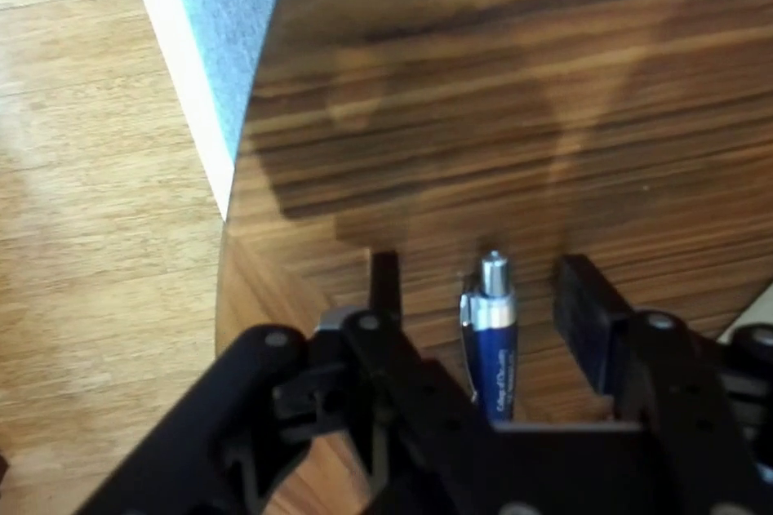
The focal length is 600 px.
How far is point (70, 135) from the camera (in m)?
1.063
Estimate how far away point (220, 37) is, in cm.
59.6
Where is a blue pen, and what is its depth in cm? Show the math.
Location: (497, 366)
Endpoints: (463, 339), (517, 334)
Apparent size = sqrt((517 - 463)**2 + (339 - 334)**2) = 54 px
Physical size ~ 1.5 cm
Depth = focal length * physical size / apparent size = 600 * 1.5 / 54 = 16.7 cm
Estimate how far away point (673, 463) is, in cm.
7.8
